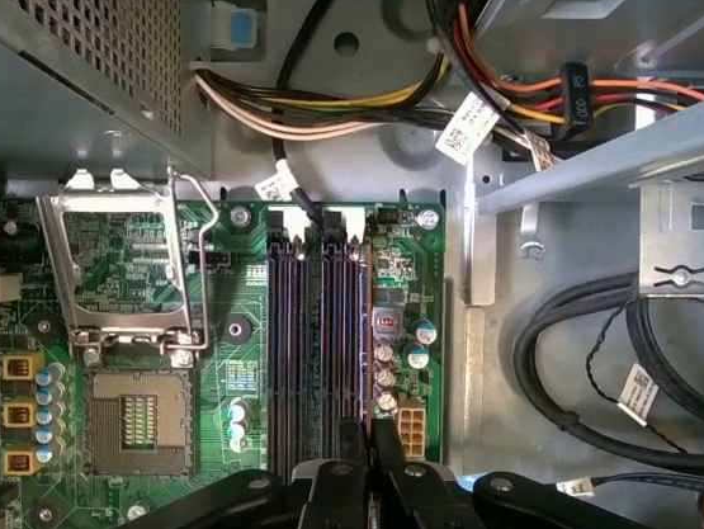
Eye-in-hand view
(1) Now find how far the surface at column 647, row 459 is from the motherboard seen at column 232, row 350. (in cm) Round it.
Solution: 16 centimetres
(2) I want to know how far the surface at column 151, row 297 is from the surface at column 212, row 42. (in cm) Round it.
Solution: 10 centimetres
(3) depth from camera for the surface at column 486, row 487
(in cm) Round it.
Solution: 10 centimetres
